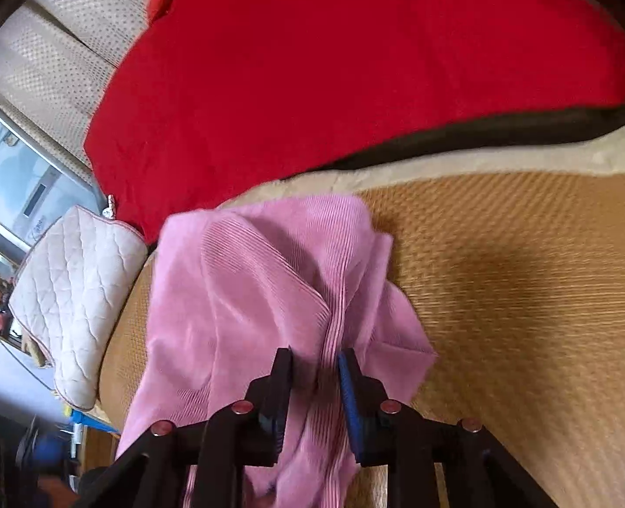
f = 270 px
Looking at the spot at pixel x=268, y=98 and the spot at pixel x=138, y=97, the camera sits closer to the spot at pixel x=268, y=98.
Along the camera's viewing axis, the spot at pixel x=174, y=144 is 49.4 cm out.
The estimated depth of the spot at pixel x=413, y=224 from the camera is 23.0 cm.
